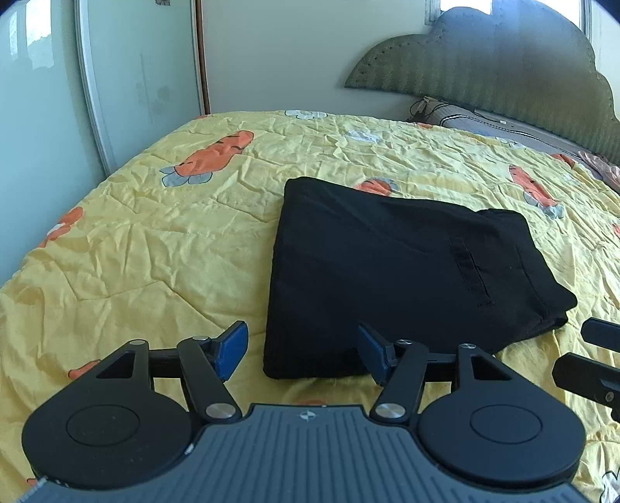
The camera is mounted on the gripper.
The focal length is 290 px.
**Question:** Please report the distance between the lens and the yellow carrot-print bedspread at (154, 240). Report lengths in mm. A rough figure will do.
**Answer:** The yellow carrot-print bedspread at (154, 240) has a depth from the camera of 281 mm.

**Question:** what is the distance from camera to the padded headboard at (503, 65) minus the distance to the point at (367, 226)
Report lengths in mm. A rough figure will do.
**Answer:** The camera's distance to the padded headboard at (503, 65) is greater than its distance to the point at (367, 226) by 654 mm.

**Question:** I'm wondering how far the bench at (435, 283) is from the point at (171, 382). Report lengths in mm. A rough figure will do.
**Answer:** I'd need a view that shows the bench, and this one doesn't.

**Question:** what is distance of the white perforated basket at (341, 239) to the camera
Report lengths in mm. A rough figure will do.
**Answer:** I can't find the white perforated basket in this picture.

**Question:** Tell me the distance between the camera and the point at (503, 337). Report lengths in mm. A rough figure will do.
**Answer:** Relative to the camera, the point at (503, 337) sits at a depth of 172 mm.

